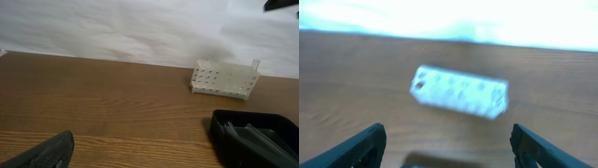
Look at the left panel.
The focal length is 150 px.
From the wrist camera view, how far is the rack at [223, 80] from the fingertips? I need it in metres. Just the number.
0.444

